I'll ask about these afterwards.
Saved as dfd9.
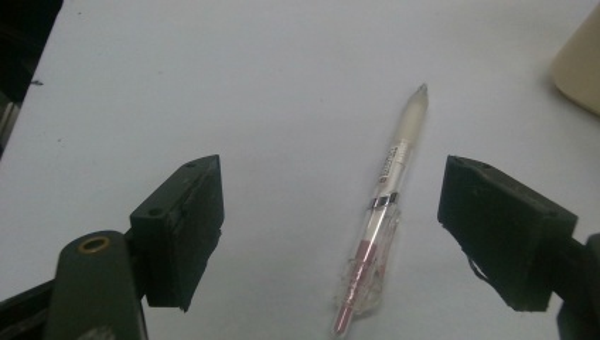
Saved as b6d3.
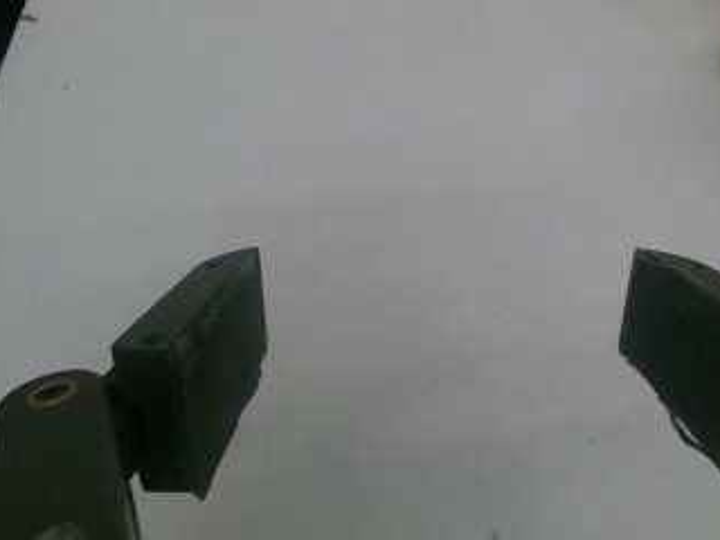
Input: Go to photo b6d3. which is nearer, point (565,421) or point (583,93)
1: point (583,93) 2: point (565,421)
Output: 2: point (565,421)
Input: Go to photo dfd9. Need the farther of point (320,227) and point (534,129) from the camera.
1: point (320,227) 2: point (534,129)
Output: 2: point (534,129)
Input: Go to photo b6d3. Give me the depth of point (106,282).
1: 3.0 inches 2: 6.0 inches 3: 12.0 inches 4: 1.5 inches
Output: 2: 6.0 inches
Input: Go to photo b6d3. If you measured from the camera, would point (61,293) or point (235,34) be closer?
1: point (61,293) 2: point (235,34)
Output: 1: point (61,293)
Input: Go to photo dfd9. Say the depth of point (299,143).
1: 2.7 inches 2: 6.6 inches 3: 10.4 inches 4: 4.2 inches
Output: 2: 6.6 inches
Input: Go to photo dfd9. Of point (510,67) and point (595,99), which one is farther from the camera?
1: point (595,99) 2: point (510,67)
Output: 2: point (510,67)
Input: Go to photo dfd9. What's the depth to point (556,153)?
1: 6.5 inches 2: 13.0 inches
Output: 1: 6.5 inches
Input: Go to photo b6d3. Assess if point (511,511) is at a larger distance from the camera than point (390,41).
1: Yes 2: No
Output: 2: No
